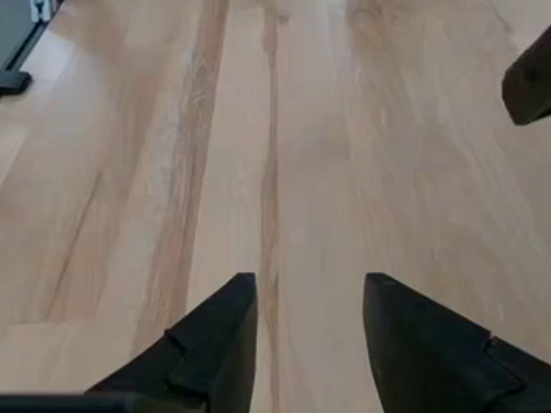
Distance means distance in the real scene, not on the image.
Can you estimate how far the spot at pixel (161, 67) is from the spot at pixel (341, 251)?
251 millimeters

At what distance from the camera does the spot at pixel (27, 132) appear?
377 millimeters

How far into the scene is the spot at pixel (78, 330), counting from the camera?
246 millimeters

How much distance lies between the spot at pixel (324, 17) and the spot at pixel (78, 330), point to point?
345 millimeters

